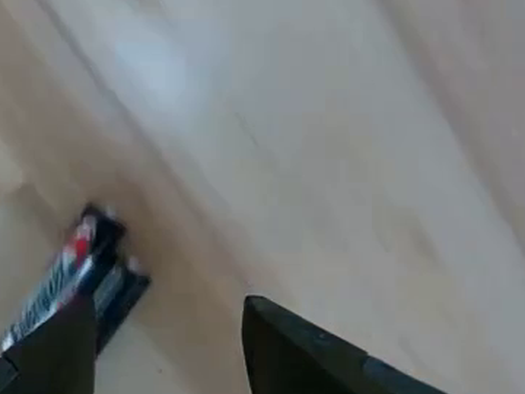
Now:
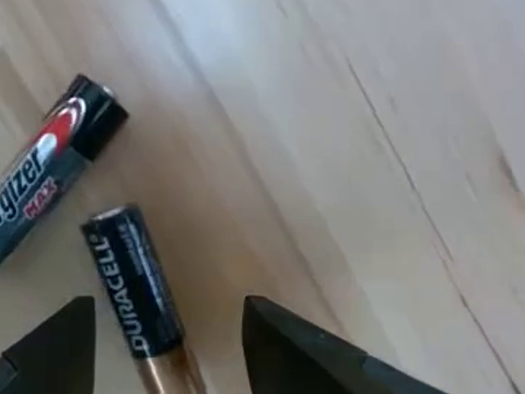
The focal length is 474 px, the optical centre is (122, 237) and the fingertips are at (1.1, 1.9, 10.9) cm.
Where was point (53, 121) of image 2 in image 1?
[72, 241]
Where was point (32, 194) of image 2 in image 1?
[59, 295]
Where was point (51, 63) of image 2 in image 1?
[68, 189]
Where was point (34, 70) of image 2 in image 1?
[55, 196]
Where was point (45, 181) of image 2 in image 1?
[69, 285]
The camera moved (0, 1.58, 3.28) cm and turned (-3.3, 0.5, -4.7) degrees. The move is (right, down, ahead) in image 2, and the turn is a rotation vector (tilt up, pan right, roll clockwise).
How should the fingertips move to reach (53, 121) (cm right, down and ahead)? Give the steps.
Match in image 1: (72, 241)
Lens distortion: small
Without the rotation = (72, 241) rotated by (3.3, -0.5, 4.7) degrees = (69, 209)
Disparity in y = 209 − 121 = 88 px
Pixels from centre = 209 − 237 = -28 px
Depth = (focal length × move down − pixels from centre × move ahead) / disparity = (474 × 1.58 − (-28) × 3.28) / 88 = (748.92 − (-91.84)) / 88 = 840.76 / 88 = 9.6 cm
Right of the camera = (x − centre x) × depth / focal length = (53 − 122) × 9.6 / 474 = -1.4 cm
Down from the camera = (y − centre y) × depth / focal length = (121 − 237) × 9.6 / 474 = -2.3 cm
From the fingertips = (right, down, depth) − fingertips = (-1.4, -2.3, 9.6) − (1.1, 1.9, 10.9) = (-2.5, -4.2, -1.3) cm
Would closing now pinch that exact spot? no
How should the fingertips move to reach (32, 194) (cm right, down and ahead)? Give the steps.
Match in image 1: (59, 295)
Lens distortion: small
Without the rotation = (59, 295) rotated by (3.3, -0.5, 4.7) degrees = (52, 262)
Disparity in y = 262 − 194 = 68 px
Pixels from centre = 262 − 237 = 25 px
Depth = (focal length × move down − pixels from centre × move ahead) / disparity = (474 × 1.58 − 25 × 3.28) / 68 = (748.92 − 82) / 68 = 666.92 / 68 = 9.8 cm
Right of the camera = (x − centre x) × depth / focal length = (32 − 122) × 9.8 / 474 = -1.9 cm
Down from the camera = (y − centre y) × depth / focal length = (194 − 237) × 9.8 / 474 = -0.9 cm
From the fingertips = (right, down, depth) − fingertips = (-1.9, -0.9, 9.8) − (1.1, 1.9, 10.9) = (-3.0, -2.8, -1.1) cm
Would closing now pinch that exact spot? no
